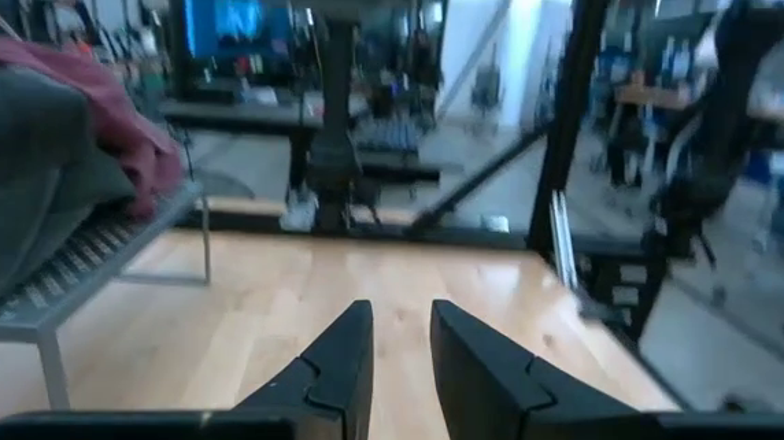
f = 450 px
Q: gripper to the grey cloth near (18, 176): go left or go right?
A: Left
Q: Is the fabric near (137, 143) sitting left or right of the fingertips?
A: Left
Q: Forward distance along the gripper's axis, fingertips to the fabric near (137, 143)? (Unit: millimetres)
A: Approx. 291 millimetres
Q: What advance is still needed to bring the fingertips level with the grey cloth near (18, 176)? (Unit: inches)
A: Approx. 6.9 inches
